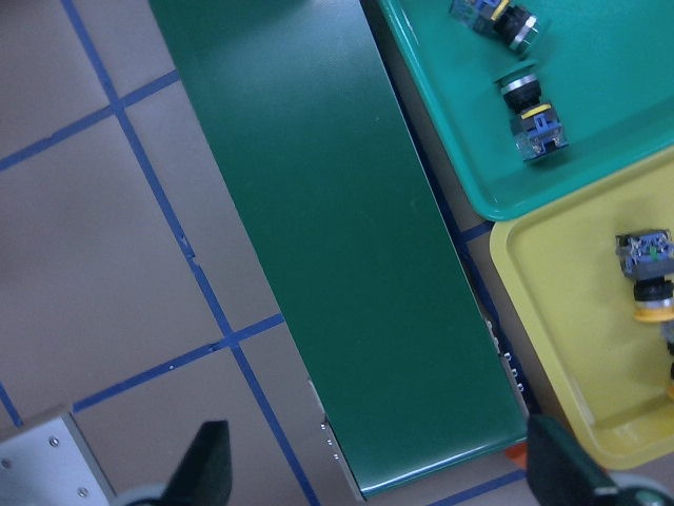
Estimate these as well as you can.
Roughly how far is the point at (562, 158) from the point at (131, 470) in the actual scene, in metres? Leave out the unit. 0.521
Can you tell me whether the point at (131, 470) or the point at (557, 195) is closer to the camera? point at (557, 195)
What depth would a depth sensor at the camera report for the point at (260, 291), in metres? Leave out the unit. 0.471
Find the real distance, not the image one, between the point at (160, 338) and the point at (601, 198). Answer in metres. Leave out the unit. 0.436
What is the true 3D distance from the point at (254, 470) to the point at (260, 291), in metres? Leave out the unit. 0.185
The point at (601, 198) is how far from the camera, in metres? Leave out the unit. 0.438
